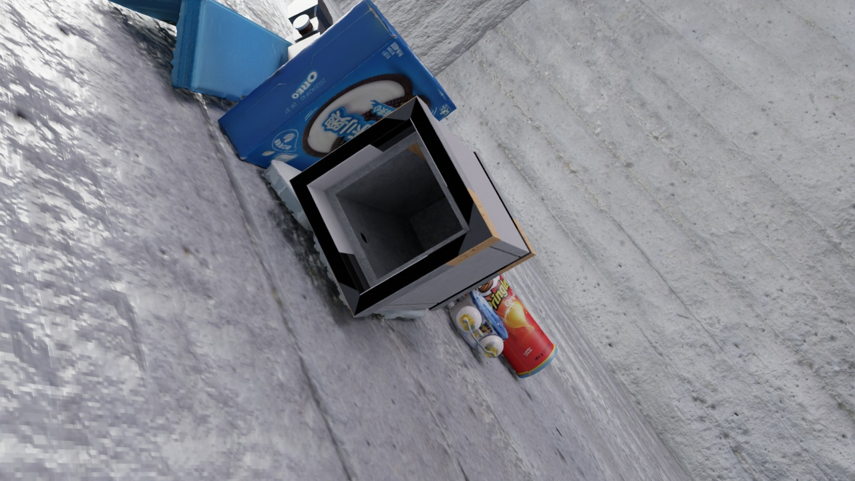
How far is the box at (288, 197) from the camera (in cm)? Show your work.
Endpoints: (271, 160), (412, 318)
Actual size ~ 23.6 cm
Size in pixels = sqrt((412 - 271)**2 + (318 - 160)**2) = 212 px
Focal length ~ 610 px
Depth = focal length * actual size / size in pixels = 610 * 23.6 / 212 = 67.9 cm
